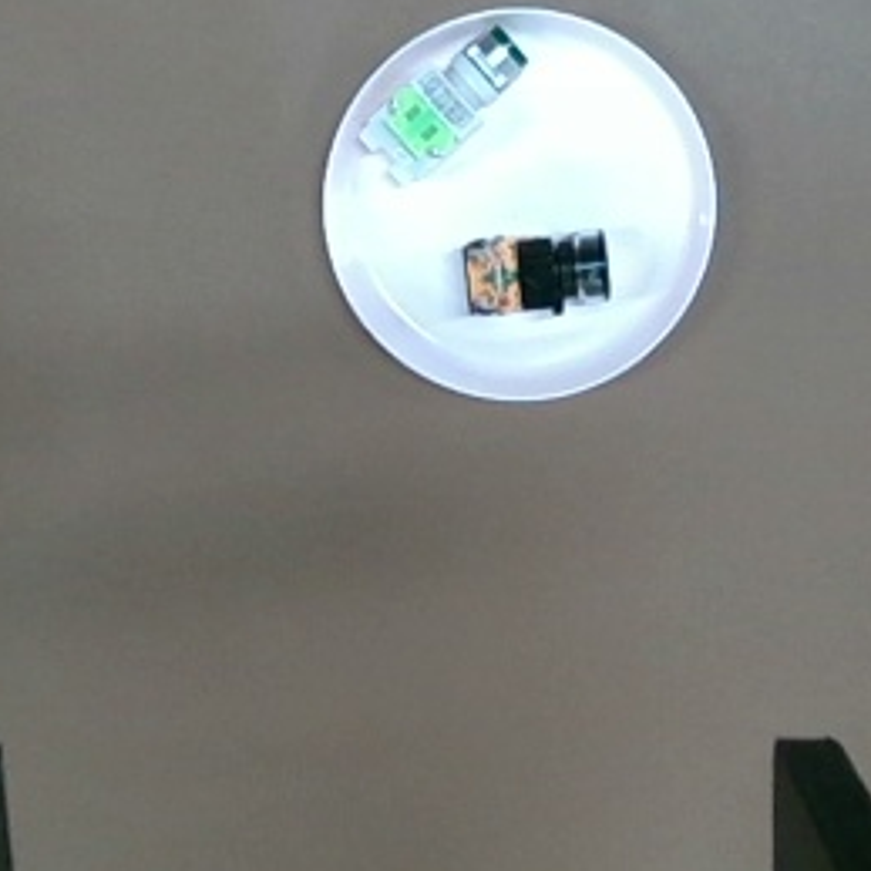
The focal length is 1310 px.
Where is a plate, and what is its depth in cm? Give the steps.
Position in the image: (590, 146)
Opposite edges: (324, 203), (714, 203)
Size in the image = 714 - 324 = 390 px
Real size: about 18.5 cm
Distance from the camera = focal length * real size / size in the image = 1310 * 18.5 / 390 = 62.1 cm
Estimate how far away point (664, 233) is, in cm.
62.4
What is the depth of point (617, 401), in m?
0.64
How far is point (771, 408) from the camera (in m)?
0.64
